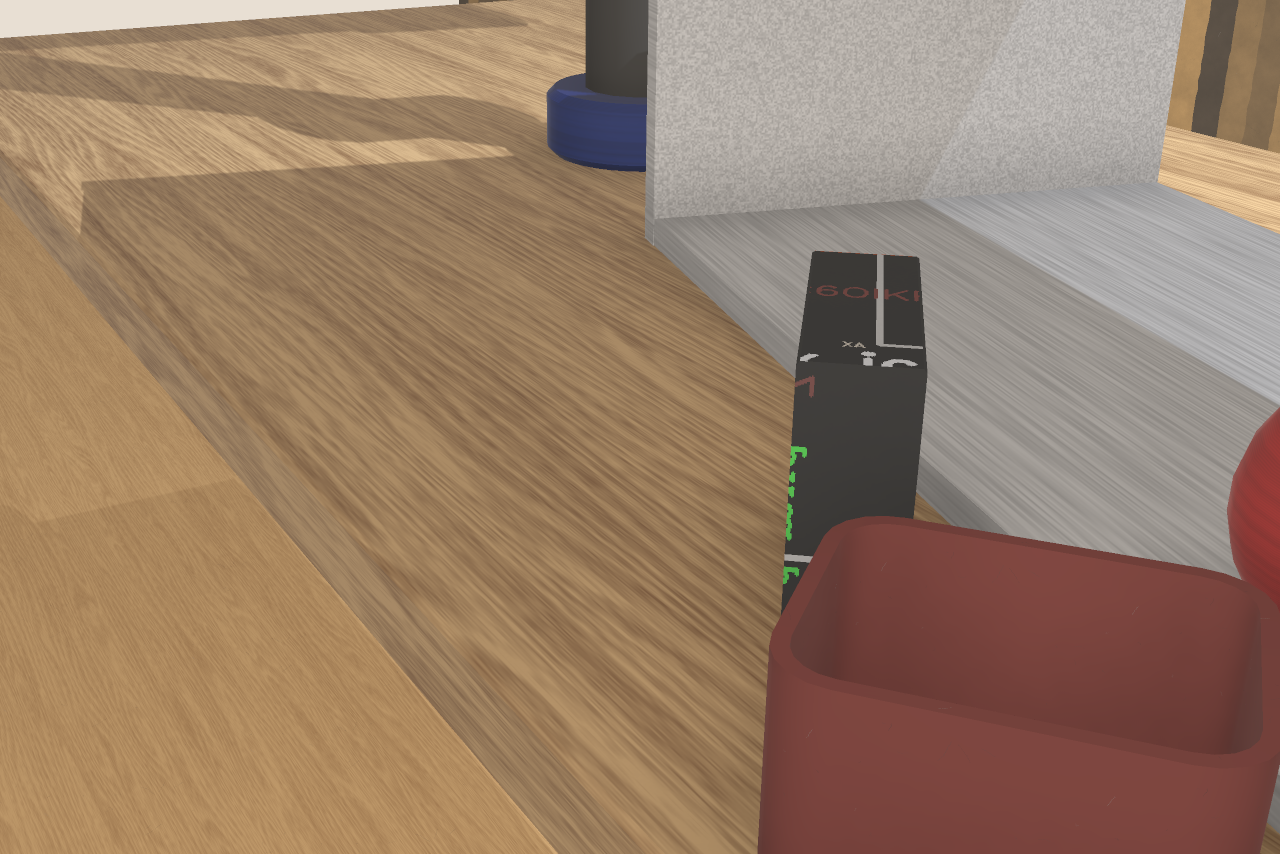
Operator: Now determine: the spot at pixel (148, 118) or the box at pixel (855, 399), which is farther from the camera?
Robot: spot at pixel (148, 118)
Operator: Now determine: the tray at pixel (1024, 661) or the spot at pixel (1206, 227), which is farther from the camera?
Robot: spot at pixel (1206, 227)
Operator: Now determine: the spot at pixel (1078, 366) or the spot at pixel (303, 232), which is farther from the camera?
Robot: spot at pixel (303, 232)
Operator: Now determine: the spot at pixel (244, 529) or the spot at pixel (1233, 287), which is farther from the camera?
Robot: spot at pixel (244, 529)
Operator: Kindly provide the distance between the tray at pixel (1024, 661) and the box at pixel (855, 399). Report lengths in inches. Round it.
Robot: 3
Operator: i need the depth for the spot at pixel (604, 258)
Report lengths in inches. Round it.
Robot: 26
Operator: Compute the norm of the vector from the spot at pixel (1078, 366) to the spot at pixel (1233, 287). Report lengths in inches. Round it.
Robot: 5
